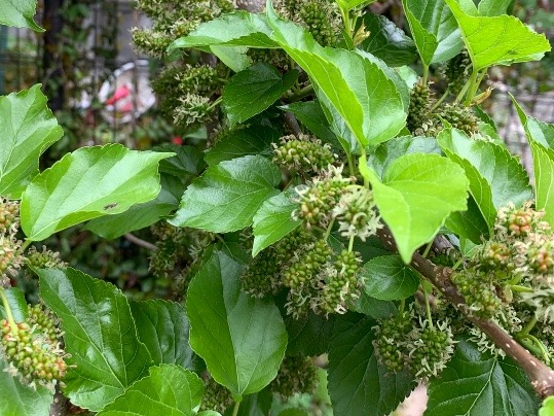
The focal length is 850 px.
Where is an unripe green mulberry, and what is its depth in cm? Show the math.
Pixel: (32, 353)
Opposite edges: (0, 324), (61, 379)
Span in the image = sqrt((61 - 0)**2 + (379 - 324)**2) = 82 px
Real span ~ 2.4 cm
Distance = focal length * real span / span in the image = 850 * 2.4 / 82 = 24.9 cm
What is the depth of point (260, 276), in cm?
31.1
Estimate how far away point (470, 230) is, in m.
0.277
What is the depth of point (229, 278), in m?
0.320
